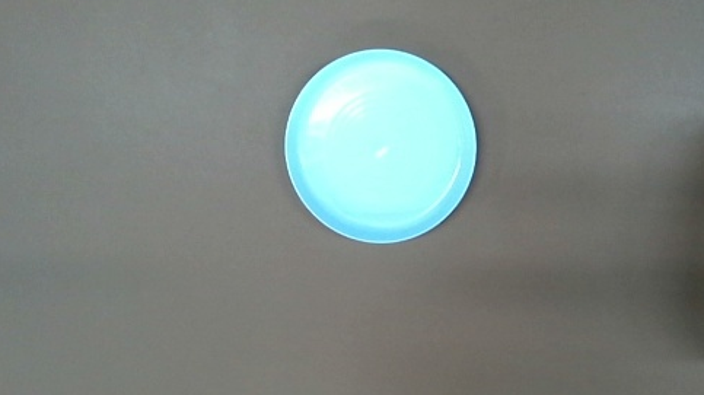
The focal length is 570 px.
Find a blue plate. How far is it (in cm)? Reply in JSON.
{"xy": [381, 146], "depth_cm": 55.9}
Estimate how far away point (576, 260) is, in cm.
58.1
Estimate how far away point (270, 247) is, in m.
0.584
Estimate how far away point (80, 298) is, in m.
0.597
